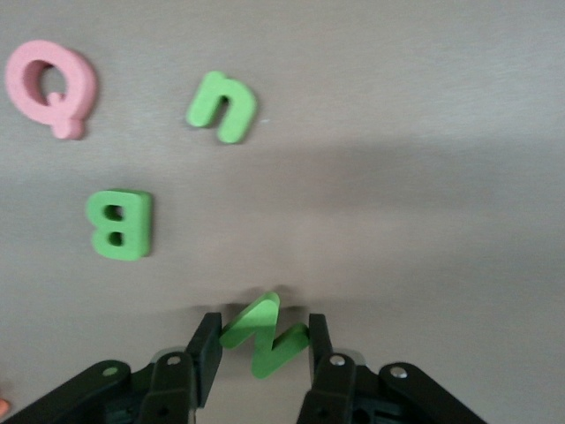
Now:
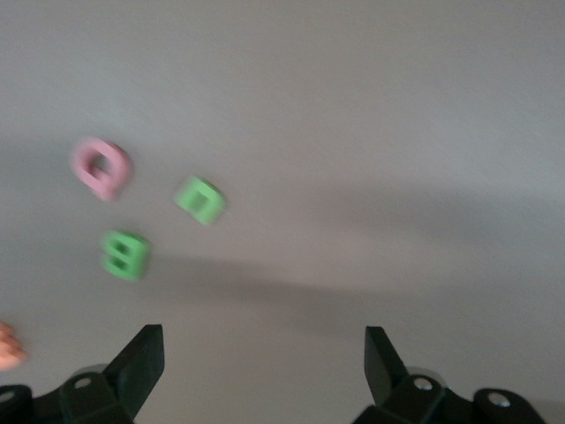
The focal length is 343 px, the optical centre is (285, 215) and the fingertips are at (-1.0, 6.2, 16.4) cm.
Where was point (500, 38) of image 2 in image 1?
out of view
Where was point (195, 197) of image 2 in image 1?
[215, 103]
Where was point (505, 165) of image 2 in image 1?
out of view
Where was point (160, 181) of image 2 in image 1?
[149, 91]
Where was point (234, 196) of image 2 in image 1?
[273, 91]
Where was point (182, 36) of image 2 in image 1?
out of view
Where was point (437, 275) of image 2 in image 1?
out of view
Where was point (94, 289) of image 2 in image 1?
[86, 286]
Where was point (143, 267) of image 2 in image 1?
[148, 233]
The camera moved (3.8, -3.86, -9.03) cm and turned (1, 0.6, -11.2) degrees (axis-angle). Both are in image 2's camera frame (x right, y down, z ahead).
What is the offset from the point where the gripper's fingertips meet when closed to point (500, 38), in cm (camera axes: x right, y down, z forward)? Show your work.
Match in image 1: out of view, so can't triangulate
Depth by eye ≈ 21.9 cm
Right of the camera ≈ 13.9 cm
Down from the camera ≈ -11.4 cm
Offset = (right, down, depth) - fingertips = (13.9, -11.4, 21.9) - (-1.0, 6.2, 16.4) = (14.9, -17.6, 5.5) cm
Between the fingers? no
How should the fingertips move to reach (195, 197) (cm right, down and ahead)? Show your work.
Match in image 1: (215, 103)
Lens distortion: small
Corrected for the turn = (215, 103) rotated by (-1, -0.6, 11.2) degrees = (234, 98)
Shift in y = 98 - 197 = -99 px
Pixels from centre = 98 - 215 = -117 px
Depth = (focal length × move down - pixels from centre × move ahead) / shift = (343 × (-3.86) - (-117) × (-9.03)) / (-99) = (-1323.98 - 1056.51) / (-99) = -2380.49 / (-99) = 24.0 cm
Right of the camera = (x - centre x) × depth / focal length = (195 - 285) × 24.0 / 343 = -6.3 cm
Down from the camera = (y - centre y) × depth / focal length = (197 - 215) × 24.0 / 343 = -1.3 cm
Offset = (right, down, depth) - fingertips = (-6.3, -1.3, 24.0) - (-1.0, 6.2, 16.4) = (-5.3, -7.5, 7.6) cm
Between the fingers? no
